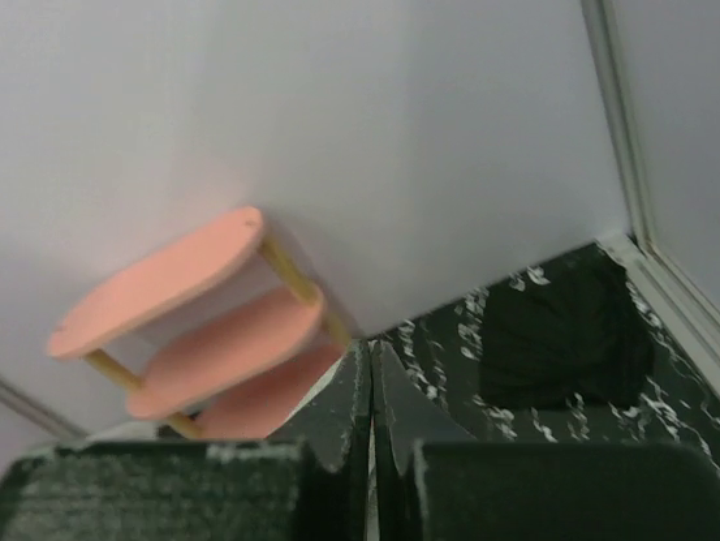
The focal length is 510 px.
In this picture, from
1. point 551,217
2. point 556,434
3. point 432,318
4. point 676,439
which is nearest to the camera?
point 676,439

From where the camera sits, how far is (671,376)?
644mm

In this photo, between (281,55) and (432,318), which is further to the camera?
(432,318)

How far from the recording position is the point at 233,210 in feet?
2.646

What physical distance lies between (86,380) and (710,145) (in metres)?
1.094

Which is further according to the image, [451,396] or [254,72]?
[451,396]

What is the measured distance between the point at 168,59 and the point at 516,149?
1.664ft

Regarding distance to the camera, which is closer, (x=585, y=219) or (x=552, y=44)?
(x=552, y=44)

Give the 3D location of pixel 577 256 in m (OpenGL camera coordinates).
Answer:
(0.381, 0.025, -0.879)

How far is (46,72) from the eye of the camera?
67.5 cm

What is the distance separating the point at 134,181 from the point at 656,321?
0.792 metres

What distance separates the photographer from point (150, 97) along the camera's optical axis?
2.301 ft

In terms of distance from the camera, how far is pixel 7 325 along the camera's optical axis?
3.004 ft

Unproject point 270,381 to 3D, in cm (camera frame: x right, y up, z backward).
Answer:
(-17.5, -21.6, -99.6)

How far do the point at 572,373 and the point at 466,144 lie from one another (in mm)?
366

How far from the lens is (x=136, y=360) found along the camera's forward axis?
956mm

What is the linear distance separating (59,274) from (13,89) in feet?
0.997

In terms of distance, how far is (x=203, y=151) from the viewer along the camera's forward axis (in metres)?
0.751

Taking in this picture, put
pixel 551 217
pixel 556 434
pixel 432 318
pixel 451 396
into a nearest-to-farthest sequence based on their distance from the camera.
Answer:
pixel 556 434, pixel 451 396, pixel 551 217, pixel 432 318

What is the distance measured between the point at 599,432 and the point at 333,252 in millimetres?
486

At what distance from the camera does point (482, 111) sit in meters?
0.741

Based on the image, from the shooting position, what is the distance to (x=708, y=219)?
62.1cm

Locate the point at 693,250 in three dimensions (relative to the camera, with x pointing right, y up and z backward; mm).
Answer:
(471, 28, -700)
